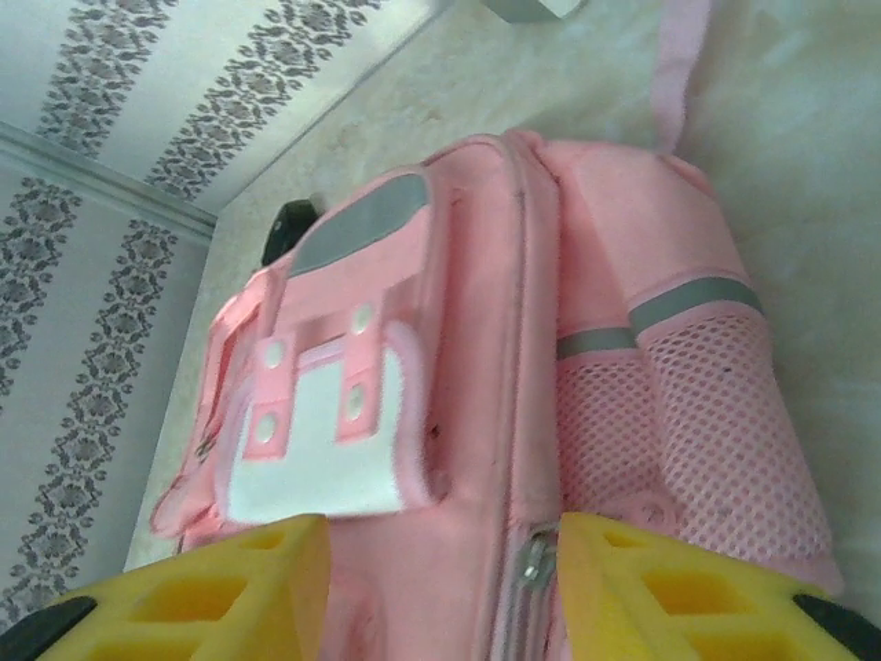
Does the straight-line distance between the gripper's fingertips and the smoother grey trim strip at [708, 289] exceed 9 centimetres?
yep
If the camera-carrying gripper advances 7 centimetres, do the fingertips stop short of the point even with the large pink fabric backpack at [512, 338]?
yep
If the gripper wants to line up with the large pink fabric backpack at [512, 338], which way should it move laterally?
right
